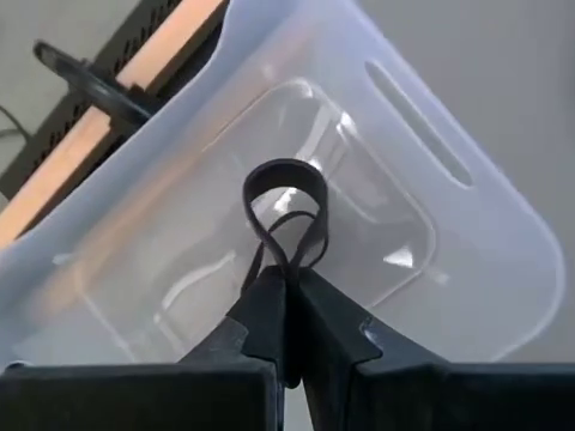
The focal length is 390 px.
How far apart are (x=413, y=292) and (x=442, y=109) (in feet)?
0.297

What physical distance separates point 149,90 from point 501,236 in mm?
189

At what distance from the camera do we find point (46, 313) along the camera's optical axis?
0.213m

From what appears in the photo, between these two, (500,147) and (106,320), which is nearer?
(500,147)

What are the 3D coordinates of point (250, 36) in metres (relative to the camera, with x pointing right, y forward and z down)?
(-0.018, 0.188, -0.087)

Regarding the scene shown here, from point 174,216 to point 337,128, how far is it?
0.318ft

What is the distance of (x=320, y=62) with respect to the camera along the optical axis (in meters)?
0.196

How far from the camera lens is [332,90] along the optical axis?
0.196 metres

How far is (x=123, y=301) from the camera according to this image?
0.212 metres

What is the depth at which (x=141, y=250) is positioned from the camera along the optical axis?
0.209m

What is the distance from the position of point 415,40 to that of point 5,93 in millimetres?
1337

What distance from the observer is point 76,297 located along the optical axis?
0.702ft

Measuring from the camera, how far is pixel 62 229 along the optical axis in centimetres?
18.7

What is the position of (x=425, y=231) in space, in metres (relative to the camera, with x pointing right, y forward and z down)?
(0.067, 0.197, 0.008)

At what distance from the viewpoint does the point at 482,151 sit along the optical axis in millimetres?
193

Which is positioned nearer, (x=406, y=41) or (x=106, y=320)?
(x=406, y=41)
